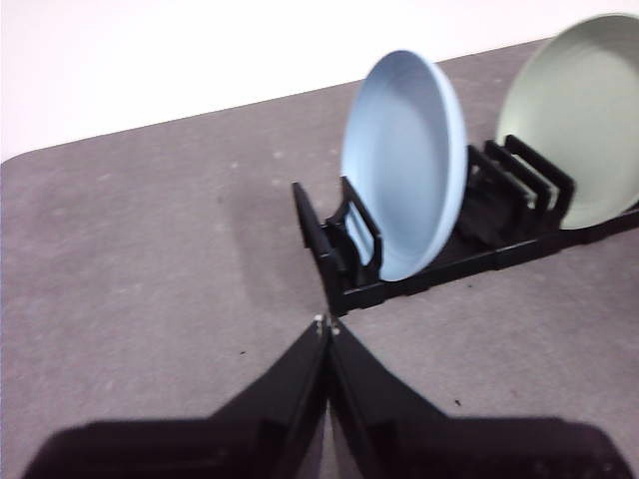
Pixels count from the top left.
What's the straight distance from the spot at 507,133 over to the spot at 224,217, in mm?
345 millimeters.

Report the depth value at the spot at 355,395. Give it in mm.
86 millimeters.

How much farther from the viewer is the spot at 27,161 than the spot at 602,198, in mm?
308 millimeters.

From where this photo was taken, how far away is the spot at 224,217, in mm?
558 millimeters.

Please estimate how far the spot at 602,198 lies from the spot at 265,323. Give it in mm.
337 millimeters.

How far do you reckon the spot at 33,130 is from the spot at 355,395, in mm?
846 millimeters.

